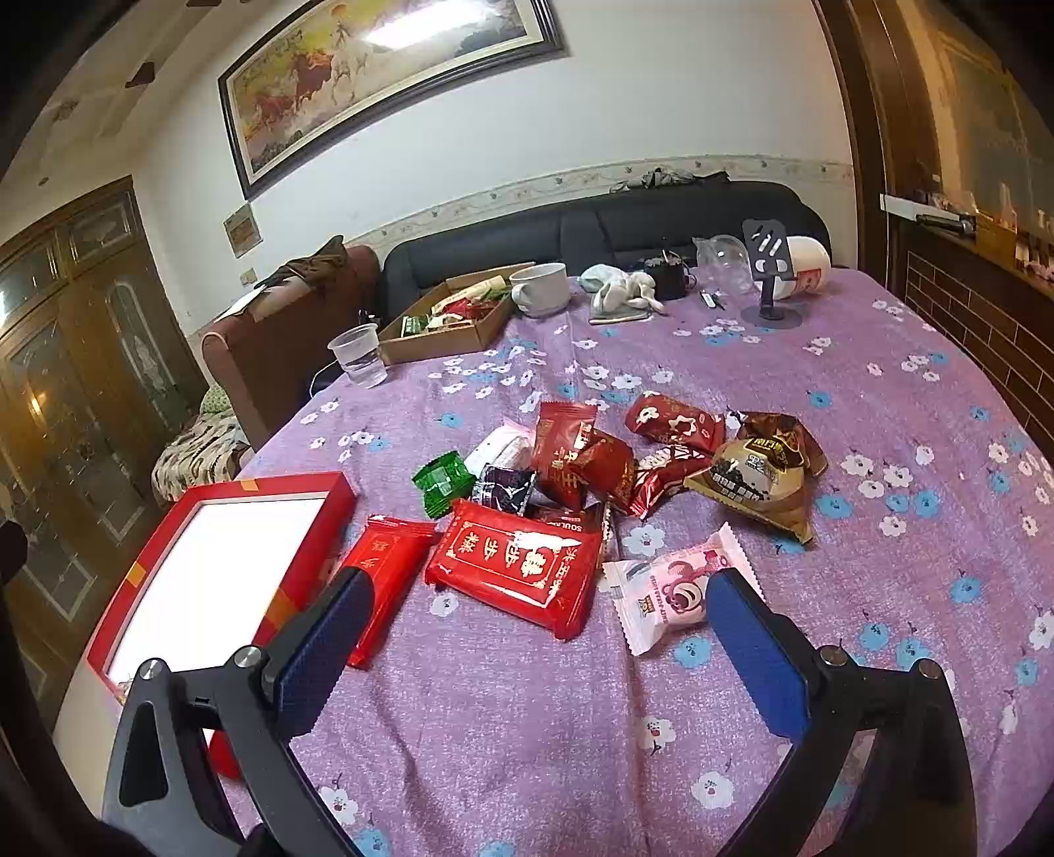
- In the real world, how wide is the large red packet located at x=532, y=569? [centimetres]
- 5.3 cm
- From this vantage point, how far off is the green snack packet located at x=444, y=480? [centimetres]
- 29.6 cm
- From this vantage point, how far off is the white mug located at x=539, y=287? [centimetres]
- 54.1 cm
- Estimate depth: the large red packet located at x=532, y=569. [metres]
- 0.207 m
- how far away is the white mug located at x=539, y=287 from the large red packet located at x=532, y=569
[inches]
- 17.6 in
